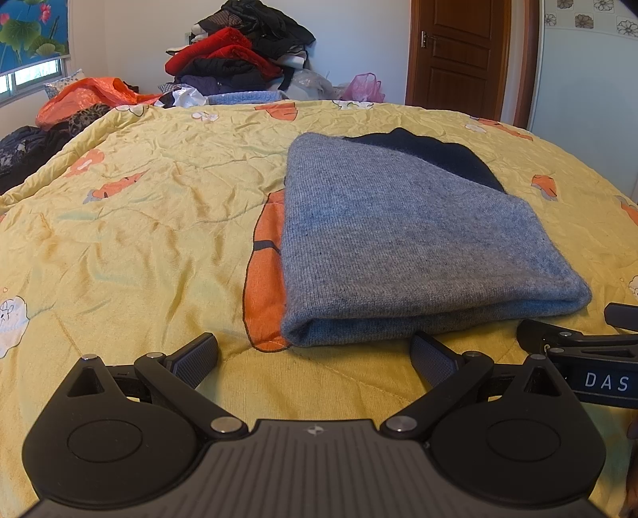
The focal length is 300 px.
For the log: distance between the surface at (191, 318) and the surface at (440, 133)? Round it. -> roughly 21 in
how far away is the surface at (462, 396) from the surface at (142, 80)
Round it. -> roughly 116 in
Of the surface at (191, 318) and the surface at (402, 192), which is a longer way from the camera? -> the surface at (402, 192)
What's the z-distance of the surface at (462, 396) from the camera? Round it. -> roughly 3 in
